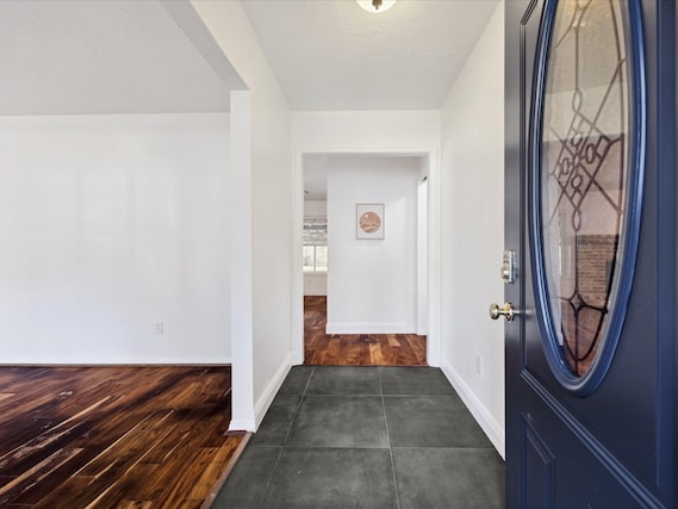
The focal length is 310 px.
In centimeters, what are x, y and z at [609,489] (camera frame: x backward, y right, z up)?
(-54, 48, -42)

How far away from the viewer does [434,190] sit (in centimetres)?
289

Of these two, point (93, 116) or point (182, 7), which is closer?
point (182, 7)

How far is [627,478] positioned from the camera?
1.61 feet

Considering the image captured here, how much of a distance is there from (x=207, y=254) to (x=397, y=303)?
239 centimetres

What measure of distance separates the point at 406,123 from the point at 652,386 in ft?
9.47

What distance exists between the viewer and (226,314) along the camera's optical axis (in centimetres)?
299

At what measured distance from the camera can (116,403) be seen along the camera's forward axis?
2327 mm

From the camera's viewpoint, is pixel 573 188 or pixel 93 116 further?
pixel 93 116

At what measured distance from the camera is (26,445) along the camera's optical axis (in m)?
1.85

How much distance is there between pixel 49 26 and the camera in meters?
1.86

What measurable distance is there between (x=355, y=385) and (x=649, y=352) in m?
2.30

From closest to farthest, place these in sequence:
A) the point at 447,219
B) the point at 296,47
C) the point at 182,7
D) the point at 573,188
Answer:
the point at 573,188 < the point at 182,7 < the point at 296,47 < the point at 447,219

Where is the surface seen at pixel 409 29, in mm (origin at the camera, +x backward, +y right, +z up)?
(-1866, 431, 1368)

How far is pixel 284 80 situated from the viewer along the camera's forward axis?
2483mm

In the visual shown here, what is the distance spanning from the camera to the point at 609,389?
1.76 ft

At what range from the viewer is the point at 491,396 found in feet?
5.89

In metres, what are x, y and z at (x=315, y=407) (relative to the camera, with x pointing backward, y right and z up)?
(-2.19, -0.16, -1.07)

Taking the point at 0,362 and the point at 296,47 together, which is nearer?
the point at 296,47

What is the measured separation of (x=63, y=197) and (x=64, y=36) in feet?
5.39

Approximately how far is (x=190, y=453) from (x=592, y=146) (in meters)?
2.18

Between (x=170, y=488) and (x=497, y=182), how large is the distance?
2.27 m

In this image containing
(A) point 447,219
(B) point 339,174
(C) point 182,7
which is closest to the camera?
(C) point 182,7
